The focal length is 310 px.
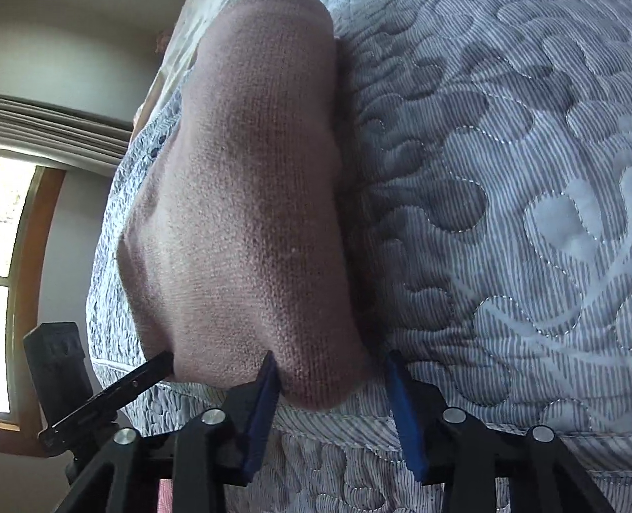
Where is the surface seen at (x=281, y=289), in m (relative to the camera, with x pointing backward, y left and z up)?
(-0.103, 0.012, -0.011)

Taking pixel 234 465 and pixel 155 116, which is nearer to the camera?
pixel 234 465

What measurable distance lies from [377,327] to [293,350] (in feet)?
0.141

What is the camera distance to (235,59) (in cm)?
12.9

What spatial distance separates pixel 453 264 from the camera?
10.2 cm

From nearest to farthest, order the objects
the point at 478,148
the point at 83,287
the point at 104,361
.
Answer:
the point at 478,148
the point at 104,361
the point at 83,287

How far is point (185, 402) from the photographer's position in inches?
10.48

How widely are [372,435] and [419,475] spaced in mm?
67

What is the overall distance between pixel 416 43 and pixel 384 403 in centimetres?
18.1

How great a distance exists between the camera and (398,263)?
0.400 feet

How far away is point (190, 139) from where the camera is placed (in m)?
0.133

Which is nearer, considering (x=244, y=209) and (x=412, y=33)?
(x=244, y=209)

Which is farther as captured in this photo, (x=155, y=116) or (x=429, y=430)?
(x=155, y=116)

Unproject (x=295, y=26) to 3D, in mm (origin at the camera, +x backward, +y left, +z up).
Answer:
(-142, 14, 135)

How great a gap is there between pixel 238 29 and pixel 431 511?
0.267 m

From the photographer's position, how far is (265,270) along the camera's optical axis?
0.343 feet

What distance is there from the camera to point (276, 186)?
0.360 feet

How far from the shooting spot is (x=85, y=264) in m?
1.227

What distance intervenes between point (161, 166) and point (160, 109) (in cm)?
65.5

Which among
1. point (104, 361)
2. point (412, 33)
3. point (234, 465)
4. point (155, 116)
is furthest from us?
point (155, 116)

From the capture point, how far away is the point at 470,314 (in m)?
0.095

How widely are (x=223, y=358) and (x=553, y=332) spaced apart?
13.6 centimetres

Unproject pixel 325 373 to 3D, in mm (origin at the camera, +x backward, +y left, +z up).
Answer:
(-102, -3, -41)
